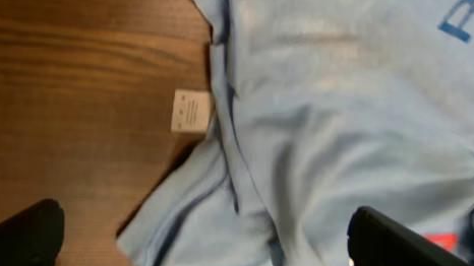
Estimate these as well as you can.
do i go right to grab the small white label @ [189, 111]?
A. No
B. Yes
A
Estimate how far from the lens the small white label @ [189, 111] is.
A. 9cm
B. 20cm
B
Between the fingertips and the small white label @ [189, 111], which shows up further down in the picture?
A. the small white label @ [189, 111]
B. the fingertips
B
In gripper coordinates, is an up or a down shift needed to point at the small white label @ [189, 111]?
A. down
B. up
A
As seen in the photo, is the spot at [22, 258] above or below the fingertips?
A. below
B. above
A
